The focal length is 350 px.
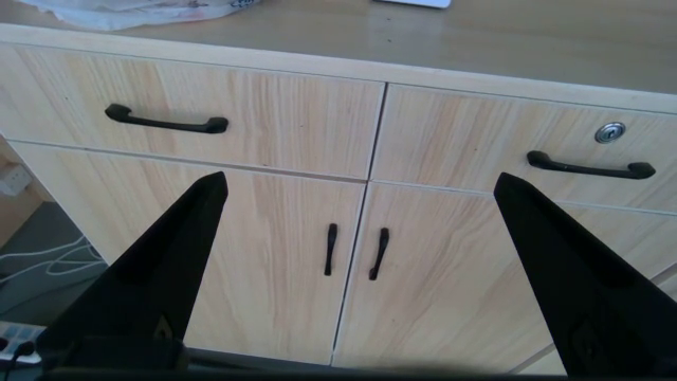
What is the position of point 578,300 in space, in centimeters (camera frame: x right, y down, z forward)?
(5.8, 2.5, 8.6)

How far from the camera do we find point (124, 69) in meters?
0.326

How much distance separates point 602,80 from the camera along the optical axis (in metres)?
0.310

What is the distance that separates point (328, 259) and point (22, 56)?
410 millimetres

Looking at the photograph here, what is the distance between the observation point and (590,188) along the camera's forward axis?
39.4 cm

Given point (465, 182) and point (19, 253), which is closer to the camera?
point (465, 182)

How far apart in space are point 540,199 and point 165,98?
348 mm

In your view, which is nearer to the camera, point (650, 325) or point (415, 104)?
point (650, 325)

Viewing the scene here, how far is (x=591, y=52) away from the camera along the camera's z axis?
34.2cm

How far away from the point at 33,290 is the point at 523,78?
1.460 meters

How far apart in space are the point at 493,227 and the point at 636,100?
200 millimetres

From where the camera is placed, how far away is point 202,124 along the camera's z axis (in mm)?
364

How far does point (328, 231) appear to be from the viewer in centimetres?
48.4

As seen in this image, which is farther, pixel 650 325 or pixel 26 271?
pixel 26 271

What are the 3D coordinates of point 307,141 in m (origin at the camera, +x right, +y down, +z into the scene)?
(-0.034, -0.060, 0.369)

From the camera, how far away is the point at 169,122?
36.7 cm

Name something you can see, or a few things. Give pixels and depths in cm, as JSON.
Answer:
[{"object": "small round lock", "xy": [607, 131], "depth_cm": 33.7}, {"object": "black drawer handles", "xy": [167, 125], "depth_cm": 35.1}]

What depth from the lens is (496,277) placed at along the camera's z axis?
55.0 centimetres
